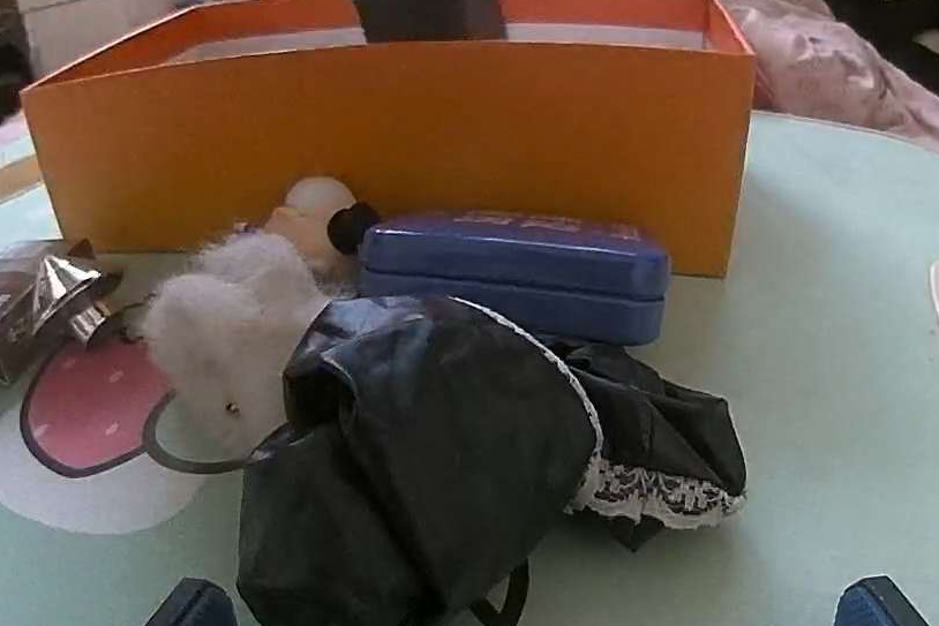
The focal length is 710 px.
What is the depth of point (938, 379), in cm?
16.8
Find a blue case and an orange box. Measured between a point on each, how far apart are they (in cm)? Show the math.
Blue case: pixel (565, 278), depth ~ 14.0 cm
Orange box: pixel (609, 111), depth ~ 17.3 cm
Offset in the image plane ~ 5.1 cm
Depth offset = 17.3 - 14.0 = 3.3 cm
Distance = sqrt(offset in the image plane**2 + depth offset**2) = sqrt(5.1**2 + 3.3**2) = 6.1 cm
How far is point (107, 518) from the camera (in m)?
0.134
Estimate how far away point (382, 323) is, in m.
0.104
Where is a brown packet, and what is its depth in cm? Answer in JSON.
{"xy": [39, 293], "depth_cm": 17.6}
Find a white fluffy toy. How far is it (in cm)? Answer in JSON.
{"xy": [225, 324], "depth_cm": 12.4}
